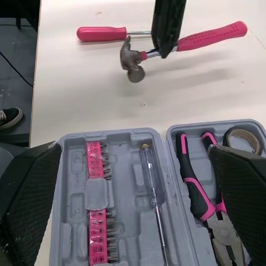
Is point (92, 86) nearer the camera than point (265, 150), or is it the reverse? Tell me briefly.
Should be point (265, 150).
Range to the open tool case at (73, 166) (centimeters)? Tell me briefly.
Roughly 23.9 centimeters from the viewpoint.
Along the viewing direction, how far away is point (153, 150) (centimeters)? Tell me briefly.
About 24.3 centimeters.
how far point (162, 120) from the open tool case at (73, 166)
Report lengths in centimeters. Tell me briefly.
It comes to 12.8 centimeters.
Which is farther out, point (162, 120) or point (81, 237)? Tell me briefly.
Point (162, 120) is further.
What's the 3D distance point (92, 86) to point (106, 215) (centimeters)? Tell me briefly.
Approximately 18.8 centimeters.
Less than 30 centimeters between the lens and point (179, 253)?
yes
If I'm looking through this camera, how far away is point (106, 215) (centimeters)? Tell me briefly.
The depth is 20.4 centimeters.
